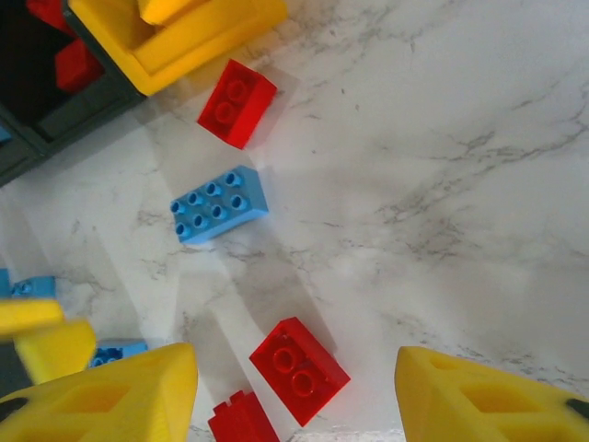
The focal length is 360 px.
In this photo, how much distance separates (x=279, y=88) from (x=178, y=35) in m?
0.073

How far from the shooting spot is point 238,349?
9.47 inches

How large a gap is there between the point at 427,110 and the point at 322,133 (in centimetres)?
6.3

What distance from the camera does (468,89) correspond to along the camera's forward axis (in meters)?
0.191

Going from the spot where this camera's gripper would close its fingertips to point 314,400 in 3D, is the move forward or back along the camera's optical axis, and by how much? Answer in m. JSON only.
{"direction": "forward", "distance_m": 0.100}

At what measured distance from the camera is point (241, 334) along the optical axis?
0.241m

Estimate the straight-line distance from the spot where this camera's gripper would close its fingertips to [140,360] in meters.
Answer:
0.038

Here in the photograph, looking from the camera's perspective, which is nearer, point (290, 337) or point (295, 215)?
point (290, 337)

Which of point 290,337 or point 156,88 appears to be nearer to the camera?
point 290,337

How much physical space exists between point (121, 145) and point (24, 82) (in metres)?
0.092

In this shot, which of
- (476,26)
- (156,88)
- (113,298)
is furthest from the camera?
(113,298)

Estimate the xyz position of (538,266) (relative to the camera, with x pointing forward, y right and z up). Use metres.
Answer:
(0.170, 0.116, -0.020)

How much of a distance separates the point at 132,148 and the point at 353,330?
0.769ft

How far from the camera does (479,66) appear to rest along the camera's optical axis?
19.0 centimetres

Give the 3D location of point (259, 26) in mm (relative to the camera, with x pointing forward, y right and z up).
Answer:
(223, -22, 123)

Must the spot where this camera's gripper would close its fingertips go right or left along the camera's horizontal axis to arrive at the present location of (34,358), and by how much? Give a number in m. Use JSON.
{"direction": "left", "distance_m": 0.096}

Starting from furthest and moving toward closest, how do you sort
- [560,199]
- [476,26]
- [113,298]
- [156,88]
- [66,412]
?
[113,298], [156,88], [476,26], [560,199], [66,412]

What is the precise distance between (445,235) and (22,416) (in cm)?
18.2

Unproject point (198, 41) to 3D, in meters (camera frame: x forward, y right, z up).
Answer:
(0.234, -0.063, 0.119)

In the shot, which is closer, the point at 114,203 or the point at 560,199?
the point at 560,199

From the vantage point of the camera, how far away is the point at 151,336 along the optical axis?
27.7 cm

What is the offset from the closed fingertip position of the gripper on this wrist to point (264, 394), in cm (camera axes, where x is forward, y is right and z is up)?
(13.6, -1.9, -7.2)

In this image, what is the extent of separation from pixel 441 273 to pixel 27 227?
39.5 centimetres

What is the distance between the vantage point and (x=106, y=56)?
0.808 ft

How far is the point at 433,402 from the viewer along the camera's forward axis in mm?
70

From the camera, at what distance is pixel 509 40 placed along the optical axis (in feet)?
0.605

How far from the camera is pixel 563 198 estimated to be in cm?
16.8
